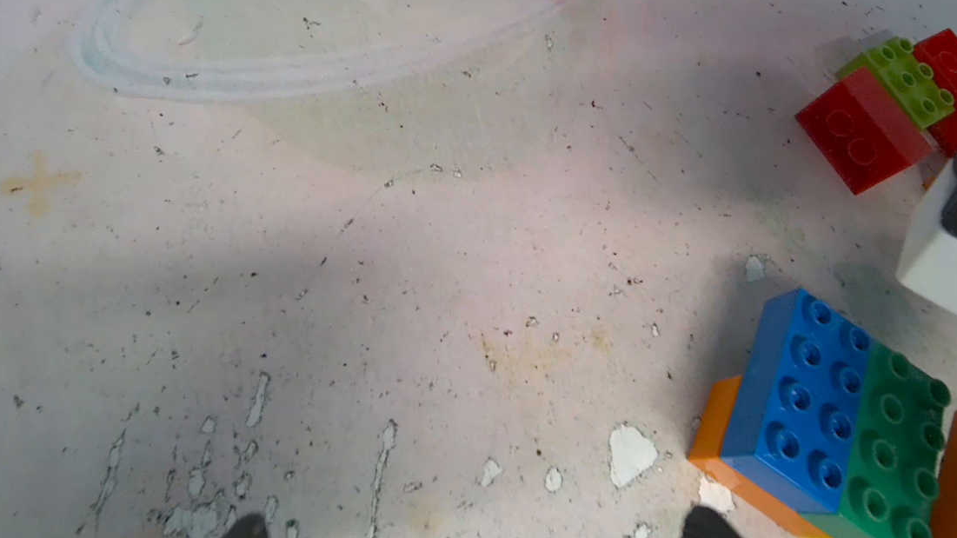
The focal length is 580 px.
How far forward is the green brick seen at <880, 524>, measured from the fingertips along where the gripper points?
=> 5.9cm.
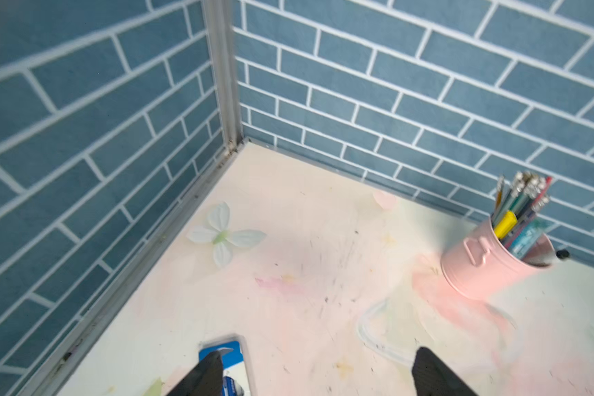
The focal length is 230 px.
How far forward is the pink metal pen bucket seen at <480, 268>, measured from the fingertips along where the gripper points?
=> 21.4cm.
